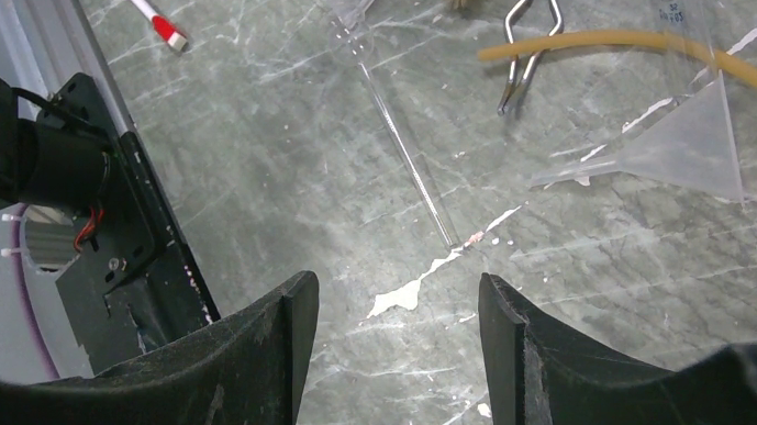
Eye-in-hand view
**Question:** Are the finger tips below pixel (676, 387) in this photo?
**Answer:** no

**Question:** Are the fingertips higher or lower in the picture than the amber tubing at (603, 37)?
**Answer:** lower

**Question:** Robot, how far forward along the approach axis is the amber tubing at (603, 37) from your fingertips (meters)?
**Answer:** 0.173 m

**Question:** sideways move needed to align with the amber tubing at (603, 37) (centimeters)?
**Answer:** right by 11.1 cm

